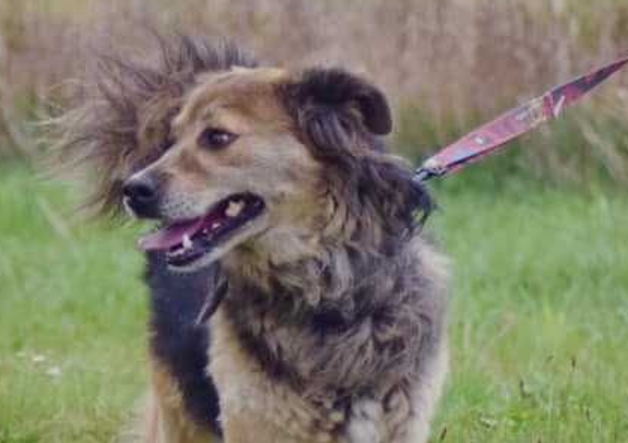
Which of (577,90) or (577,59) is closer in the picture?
(577,90)

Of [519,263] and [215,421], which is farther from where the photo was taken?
[519,263]

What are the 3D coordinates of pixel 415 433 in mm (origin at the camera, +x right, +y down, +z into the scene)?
(242, 504, 3797)

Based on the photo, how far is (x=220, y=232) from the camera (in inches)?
152

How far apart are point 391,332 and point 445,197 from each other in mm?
6626

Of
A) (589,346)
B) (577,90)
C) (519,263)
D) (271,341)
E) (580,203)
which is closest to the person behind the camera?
(271,341)

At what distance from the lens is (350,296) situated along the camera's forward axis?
12.6 ft

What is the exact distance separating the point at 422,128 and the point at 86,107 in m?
6.69

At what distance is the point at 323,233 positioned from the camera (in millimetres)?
3912

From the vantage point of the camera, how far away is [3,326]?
25.5 ft

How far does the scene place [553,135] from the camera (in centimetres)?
1059

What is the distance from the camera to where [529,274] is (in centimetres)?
797

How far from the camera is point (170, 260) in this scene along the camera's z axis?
12.4 feet

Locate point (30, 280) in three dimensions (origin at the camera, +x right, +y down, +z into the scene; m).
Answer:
(-1.53, 0.32, 8.62)

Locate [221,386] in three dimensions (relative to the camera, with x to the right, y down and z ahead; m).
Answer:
(-0.22, 0.40, 3.82)

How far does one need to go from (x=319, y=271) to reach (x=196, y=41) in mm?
1006

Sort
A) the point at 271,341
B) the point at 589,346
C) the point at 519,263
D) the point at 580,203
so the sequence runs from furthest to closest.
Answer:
the point at 580,203, the point at 519,263, the point at 589,346, the point at 271,341

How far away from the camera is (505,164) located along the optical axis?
10865 mm

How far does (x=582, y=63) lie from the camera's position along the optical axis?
431 inches

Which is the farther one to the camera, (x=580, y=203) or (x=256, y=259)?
(x=580, y=203)

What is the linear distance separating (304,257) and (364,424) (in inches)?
17.9

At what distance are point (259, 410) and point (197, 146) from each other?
72cm

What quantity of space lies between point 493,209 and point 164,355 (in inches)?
224
